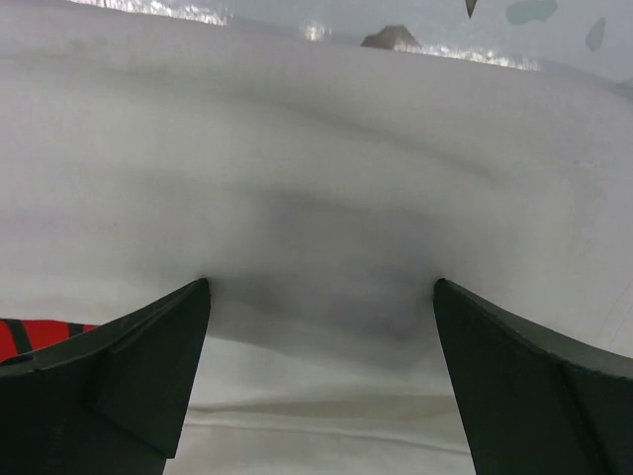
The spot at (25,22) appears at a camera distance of 4.7in.
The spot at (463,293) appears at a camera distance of 4.9in.
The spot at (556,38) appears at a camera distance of 4.5in.
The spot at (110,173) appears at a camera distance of 5.4in.
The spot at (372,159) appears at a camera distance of 5.1in.
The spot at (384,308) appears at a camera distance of 6.0in.
